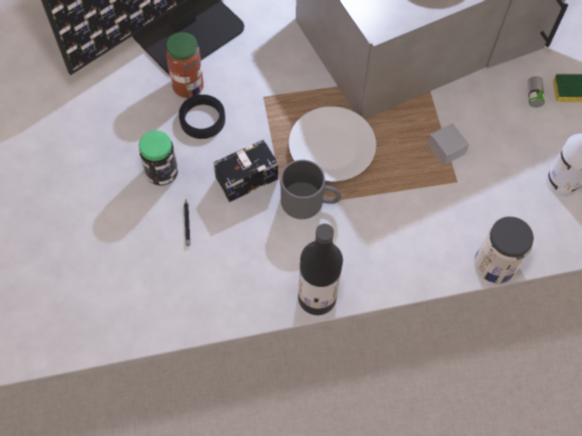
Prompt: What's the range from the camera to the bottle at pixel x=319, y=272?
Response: 1.45 metres

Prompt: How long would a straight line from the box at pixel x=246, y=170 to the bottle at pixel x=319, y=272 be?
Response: 0.33 metres

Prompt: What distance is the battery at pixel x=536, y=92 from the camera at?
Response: 1.83 metres

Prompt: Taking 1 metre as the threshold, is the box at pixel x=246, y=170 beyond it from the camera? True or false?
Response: True

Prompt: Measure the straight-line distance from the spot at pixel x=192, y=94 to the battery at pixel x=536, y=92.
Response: 0.75 metres

